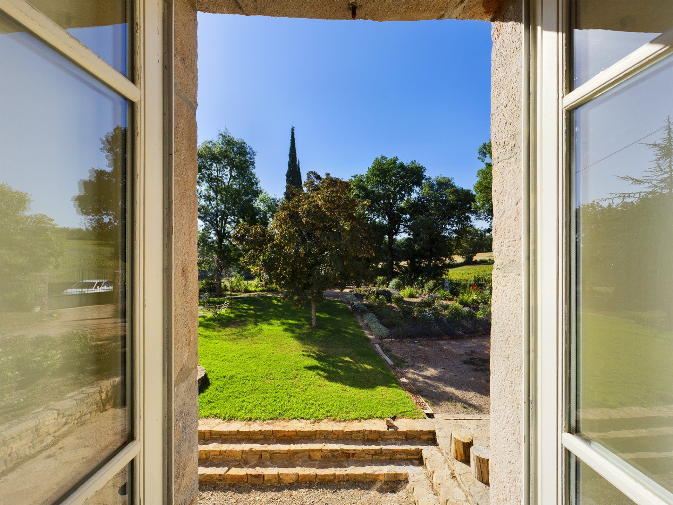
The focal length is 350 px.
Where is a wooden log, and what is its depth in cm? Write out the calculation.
Location: (480, 463)
Edges: (478, 445), (484, 483)
Apparent size = √((484 − 478)² + (483 − 445)²) = 38 px
True size ≈ 52.8 cm
Distance = focal length × true size ÷ apparent size = 350 × 52.8 ÷ 38 = 486.3 cm
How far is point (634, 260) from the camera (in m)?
2.284
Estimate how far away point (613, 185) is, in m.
2.347
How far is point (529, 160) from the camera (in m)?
2.601
